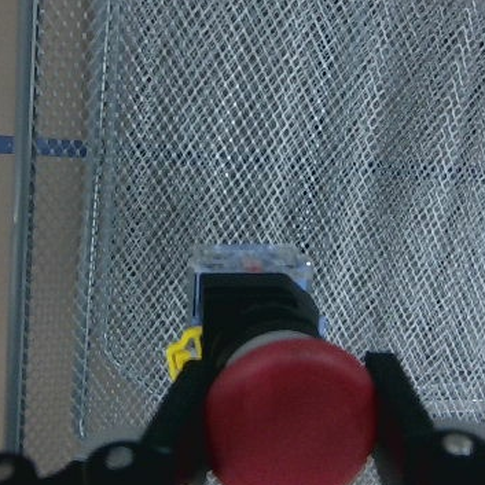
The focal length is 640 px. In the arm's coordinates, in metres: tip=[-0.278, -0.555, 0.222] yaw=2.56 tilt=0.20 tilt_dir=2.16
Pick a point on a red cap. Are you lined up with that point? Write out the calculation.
Red cap: at (287, 408)
Spot straight below the gripper: (284, 392)
Error right in the image ≈ -0.005 m
Error up in the image ≈ 0.010 m (measured in the arm's xy plane; from this camera angle, the point appears below the landing spot)
Image right, in the arm's axes = (cos(yaw), sin(yaw)) = (cos(2.56), sin(2.56)) = (-0.836, 0.549)
Image up, in the arm's axes = (-sin(yaw), cos(yaw)) = (-0.549, -0.836)
Move = error right × image right + error up × image up = -0.005 × (-0.836, 0.549) + 0.010 × (-0.549, -0.836) = (-0.001, -0.011) m
Target = tip + move = (-0.278, -0.555) + (-0.001, -0.011) = (-0.279, -0.566) m
Length of the move = √((-0.001)² + (-0.011)²) = 0.011 m
Lined up (within 0.02 m)? 0.011 < 0.02, so yes
